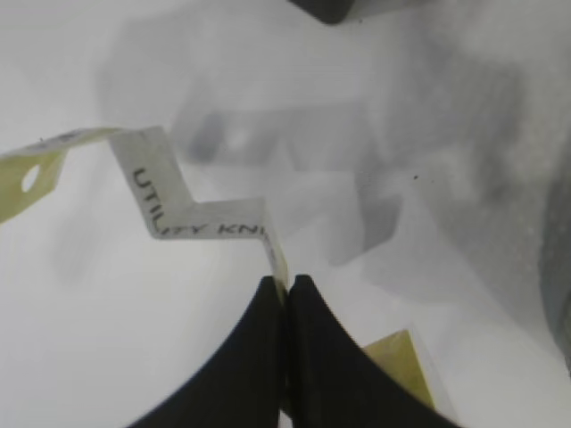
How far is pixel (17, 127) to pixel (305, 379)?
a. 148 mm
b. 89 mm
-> a
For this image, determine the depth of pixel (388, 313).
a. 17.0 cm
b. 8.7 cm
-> a
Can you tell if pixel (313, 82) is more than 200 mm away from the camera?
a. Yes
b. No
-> b
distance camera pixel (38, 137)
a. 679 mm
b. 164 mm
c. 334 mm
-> b
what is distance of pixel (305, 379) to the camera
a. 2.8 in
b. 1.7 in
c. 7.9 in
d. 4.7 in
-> a
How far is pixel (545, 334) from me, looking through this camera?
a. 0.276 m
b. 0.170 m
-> b
